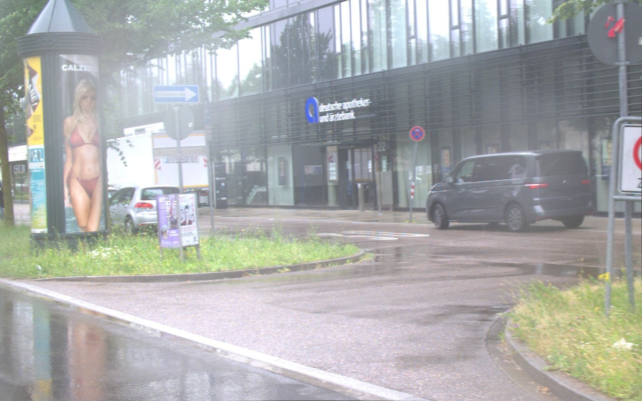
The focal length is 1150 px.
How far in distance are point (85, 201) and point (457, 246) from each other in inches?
310

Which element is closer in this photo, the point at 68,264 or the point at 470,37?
the point at 68,264

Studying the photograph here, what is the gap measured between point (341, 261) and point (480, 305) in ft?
21.7

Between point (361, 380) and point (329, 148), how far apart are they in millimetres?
39242

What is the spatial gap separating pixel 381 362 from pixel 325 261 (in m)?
10.3

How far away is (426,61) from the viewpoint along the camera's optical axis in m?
32.7

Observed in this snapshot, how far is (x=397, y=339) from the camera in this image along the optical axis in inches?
432

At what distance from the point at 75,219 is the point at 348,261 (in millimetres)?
5629

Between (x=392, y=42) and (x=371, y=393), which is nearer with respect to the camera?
(x=371, y=393)

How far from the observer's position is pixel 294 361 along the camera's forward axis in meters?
9.71

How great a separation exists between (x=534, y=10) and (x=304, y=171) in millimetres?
15842

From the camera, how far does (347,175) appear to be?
51.4 metres

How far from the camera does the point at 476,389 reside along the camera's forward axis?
8288 millimetres

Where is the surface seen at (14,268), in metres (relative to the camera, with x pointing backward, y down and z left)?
(-19.76, 1.23, 5.25)

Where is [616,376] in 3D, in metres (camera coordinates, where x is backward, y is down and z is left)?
(-7.64, 1.19, -1.99)

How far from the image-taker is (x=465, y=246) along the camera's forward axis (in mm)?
24314

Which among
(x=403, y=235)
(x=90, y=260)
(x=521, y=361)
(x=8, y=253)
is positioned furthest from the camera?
(x=403, y=235)

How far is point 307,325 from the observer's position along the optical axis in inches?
473

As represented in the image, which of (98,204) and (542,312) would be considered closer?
(542,312)

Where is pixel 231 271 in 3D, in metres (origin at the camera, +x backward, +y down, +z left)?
(-17.96, 1.17, 1.37)

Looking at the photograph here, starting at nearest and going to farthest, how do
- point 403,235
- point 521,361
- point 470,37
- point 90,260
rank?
point 521,361 < point 90,260 < point 403,235 < point 470,37

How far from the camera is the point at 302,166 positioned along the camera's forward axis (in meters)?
54.6

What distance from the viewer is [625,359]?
7886mm
